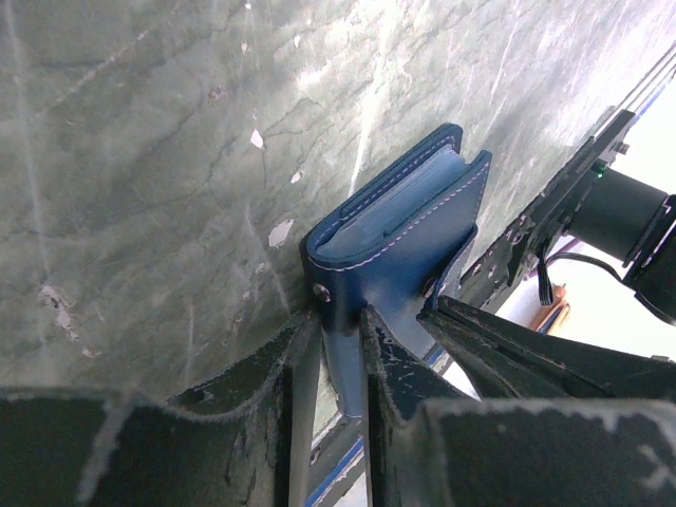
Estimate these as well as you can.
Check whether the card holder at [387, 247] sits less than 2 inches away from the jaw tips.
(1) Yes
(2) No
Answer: 1
